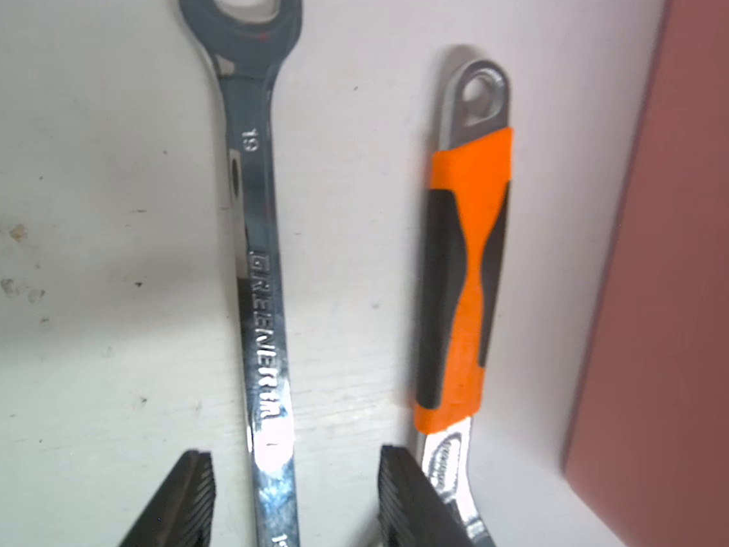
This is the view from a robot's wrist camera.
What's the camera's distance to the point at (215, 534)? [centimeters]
roughly 15.1 centimeters
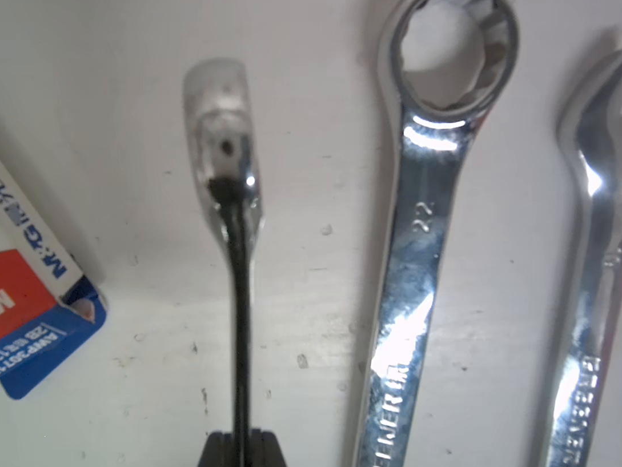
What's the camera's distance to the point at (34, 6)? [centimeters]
roughly 8.7 centimeters
